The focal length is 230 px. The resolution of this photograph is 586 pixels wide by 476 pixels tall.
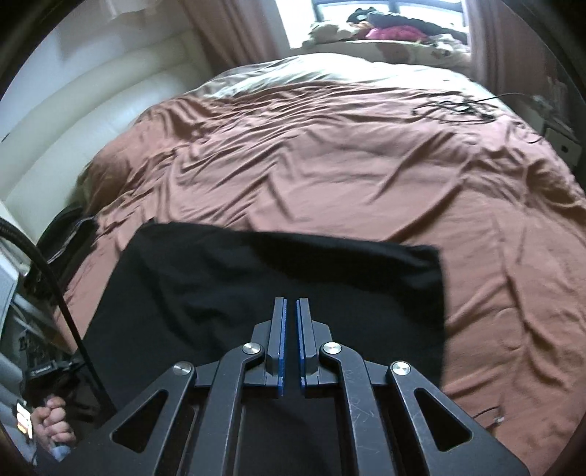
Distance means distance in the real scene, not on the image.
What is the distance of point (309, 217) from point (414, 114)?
15.72 inches

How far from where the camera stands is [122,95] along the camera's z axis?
792mm

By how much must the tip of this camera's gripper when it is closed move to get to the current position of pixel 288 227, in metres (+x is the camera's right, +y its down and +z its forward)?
(-0.001, -0.070, 0.204)

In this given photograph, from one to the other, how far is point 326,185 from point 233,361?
0.34m

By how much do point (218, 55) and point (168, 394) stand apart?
1.82 m

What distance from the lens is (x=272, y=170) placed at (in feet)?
1.41

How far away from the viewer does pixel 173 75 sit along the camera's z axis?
3.391ft

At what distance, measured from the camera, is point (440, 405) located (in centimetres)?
4.4

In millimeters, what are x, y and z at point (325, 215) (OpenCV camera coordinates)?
(52, -50, 330)

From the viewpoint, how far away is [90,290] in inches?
15.13

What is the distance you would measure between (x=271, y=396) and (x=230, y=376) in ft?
0.05

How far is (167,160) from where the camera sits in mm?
662

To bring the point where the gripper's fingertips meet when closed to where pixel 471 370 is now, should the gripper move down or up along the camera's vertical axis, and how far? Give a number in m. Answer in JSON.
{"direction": "down", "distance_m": 0.081}

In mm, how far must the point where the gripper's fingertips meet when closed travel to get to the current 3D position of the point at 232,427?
87

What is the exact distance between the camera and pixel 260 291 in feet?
0.84

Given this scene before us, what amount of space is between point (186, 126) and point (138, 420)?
963 millimetres

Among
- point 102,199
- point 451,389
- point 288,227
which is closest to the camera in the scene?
point 451,389

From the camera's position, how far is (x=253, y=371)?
69 millimetres

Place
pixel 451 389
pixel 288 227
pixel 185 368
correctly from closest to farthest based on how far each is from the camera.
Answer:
pixel 185 368, pixel 451 389, pixel 288 227

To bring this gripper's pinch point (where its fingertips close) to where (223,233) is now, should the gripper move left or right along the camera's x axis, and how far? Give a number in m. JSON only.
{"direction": "left", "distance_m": 0.092}

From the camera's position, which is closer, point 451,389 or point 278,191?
point 451,389

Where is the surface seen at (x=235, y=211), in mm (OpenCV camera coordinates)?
(-90, -67, 390)

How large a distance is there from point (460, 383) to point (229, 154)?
0.60 metres

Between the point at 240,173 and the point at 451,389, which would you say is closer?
the point at 451,389

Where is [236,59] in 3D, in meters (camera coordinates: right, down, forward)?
(-0.348, -1.279, 1.145)

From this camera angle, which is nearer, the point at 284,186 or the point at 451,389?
the point at 451,389

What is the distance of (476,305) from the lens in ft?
0.61
